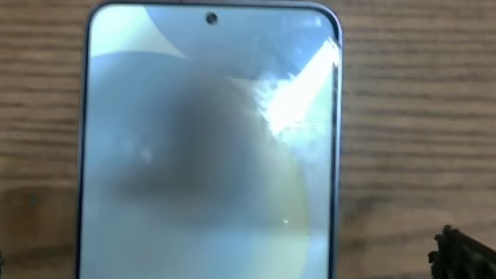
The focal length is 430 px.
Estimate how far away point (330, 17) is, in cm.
12.5
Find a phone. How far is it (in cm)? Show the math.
Position in the image: (208, 153)
Opposite edges: (80, 168), (338, 177)
Span in the image = √((338 - 80)² + (177 - 168)²) = 258 px
Physical span ≈ 7.4 cm
Distance = focal length · physical span / span in the image = 430 · 7.4 / 258 = 12.3 cm
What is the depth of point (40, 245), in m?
0.131
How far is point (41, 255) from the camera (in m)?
0.131
